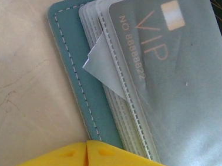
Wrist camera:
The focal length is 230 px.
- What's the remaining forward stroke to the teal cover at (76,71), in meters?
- ~0.014 m.
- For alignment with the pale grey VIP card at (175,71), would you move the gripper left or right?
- Right.
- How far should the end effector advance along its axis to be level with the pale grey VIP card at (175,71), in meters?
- ~0.011 m.
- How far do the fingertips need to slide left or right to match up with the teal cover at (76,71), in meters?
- Left 0.004 m.
